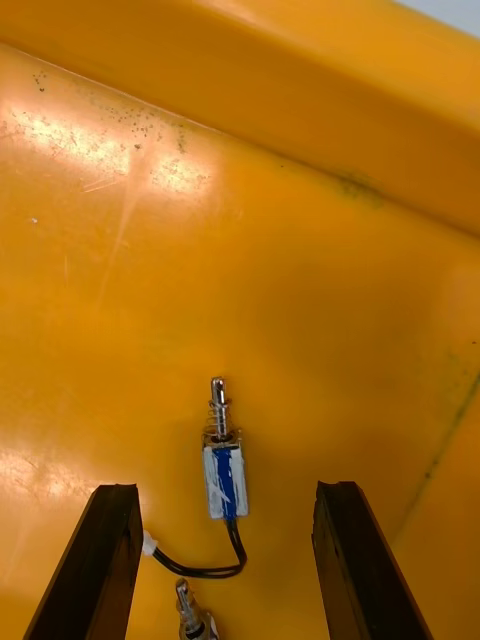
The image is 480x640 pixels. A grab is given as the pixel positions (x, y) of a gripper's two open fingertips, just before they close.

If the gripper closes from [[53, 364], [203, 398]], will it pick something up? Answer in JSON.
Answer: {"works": false, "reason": "misses"}

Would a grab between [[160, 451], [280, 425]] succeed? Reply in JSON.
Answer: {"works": true}

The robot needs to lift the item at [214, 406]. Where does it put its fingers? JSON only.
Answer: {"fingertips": [[175, 454], [268, 443]]}

